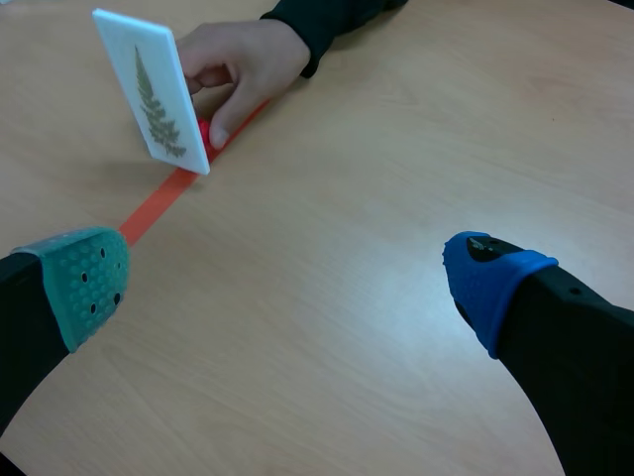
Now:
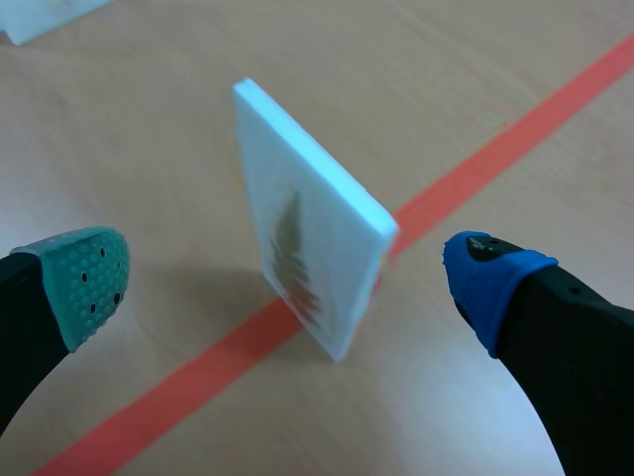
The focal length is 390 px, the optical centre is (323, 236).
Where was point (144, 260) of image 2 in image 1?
[76, 181]
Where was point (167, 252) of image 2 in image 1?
[90, 173]
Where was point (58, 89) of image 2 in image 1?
out of view
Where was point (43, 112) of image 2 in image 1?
out of view
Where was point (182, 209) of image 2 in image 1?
[91, 148]
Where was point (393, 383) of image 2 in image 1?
[240, 201]
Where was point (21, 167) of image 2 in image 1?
out of view
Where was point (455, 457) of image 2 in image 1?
[277, 224]
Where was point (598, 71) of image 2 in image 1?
hidden
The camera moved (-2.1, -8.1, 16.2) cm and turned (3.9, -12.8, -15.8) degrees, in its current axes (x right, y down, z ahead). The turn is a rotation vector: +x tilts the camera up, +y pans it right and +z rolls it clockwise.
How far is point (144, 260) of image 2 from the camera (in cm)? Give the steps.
In image 1: (76, 181)
Lens distortion: small
Without the rotation = (76, 181) rotated by (-3.9, 12.8, 15.8) degrees = (203, 165)
Parallax in y = 165 − 260 = -95 px
Pixels from centre = 165 − 236 = -71 px
Depth = (focal length × move down − pixels from centre × move ahead) / parallax = (390 × (-8.1) − (-71) × 16.2) / (-95) = (-3159 − (-1150.2)) / (-95) = -2008.8 / (-95) = 21.1 cm
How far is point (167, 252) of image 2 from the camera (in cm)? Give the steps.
In image 1: (90, 173)
Lens distortion: small
Without the rotation = (90, 173) rotated by (-3.9, 12.8, 15.8) degrees = (216, 161)
Parallax in y = 161 − 252 = -91 px
Pixels from centre = 161 − 236 = -75 px
Depth = (focal length × move down − pixels from centre × move ahead) / parallax = (390 × (-8.1) − (-75) × 16.2) / (-91) = (-3159 − (-1215)) / (-91) = -1944 / (-91) = 21.4 cm
